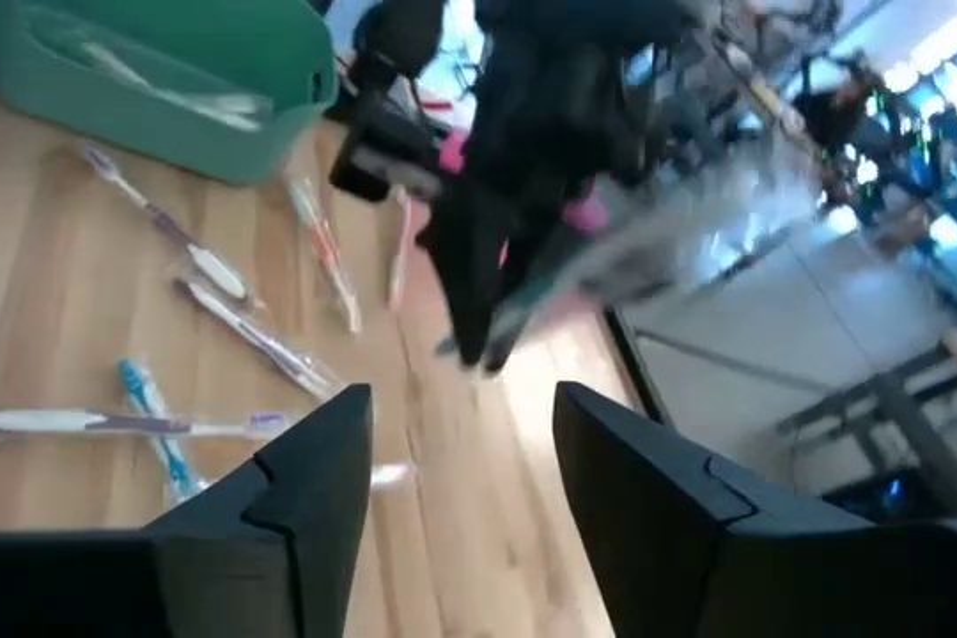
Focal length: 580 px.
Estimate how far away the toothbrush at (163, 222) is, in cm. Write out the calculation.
Real size ≈ 18.4 cm
Edges: (83, 151), (257, 305)
Apparent size = √((257 - 83)² + (305 - 151)²) = 232 px
Depth = focal length · real size / apparent size = 580 · 18.4 / 232 = 46.0 cm
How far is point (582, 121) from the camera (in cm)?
24.7
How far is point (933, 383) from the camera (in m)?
2.65
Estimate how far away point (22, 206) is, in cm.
41.2
